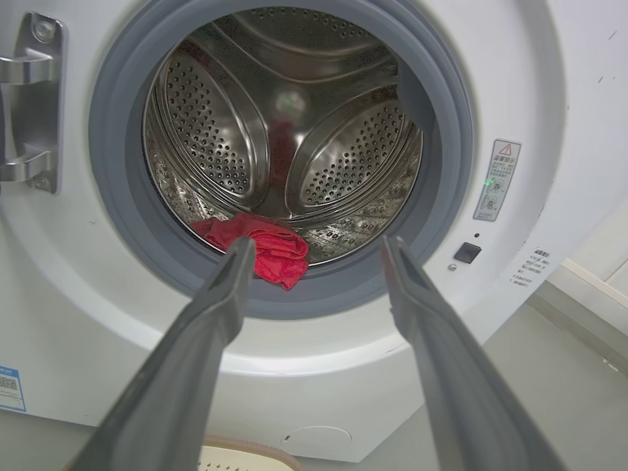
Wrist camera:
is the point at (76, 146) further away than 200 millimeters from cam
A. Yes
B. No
A. Yes
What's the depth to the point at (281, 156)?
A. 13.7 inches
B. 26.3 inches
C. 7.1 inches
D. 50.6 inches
B. 26.3 inches
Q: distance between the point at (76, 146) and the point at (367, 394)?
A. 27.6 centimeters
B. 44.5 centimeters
B. 44.5 centimeters
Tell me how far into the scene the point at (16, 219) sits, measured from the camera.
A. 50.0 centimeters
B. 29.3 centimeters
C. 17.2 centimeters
B. 29.3 centimeters
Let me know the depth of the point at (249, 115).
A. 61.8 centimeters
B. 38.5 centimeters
A. 61.8 centimeters
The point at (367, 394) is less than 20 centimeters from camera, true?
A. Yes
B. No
B. No
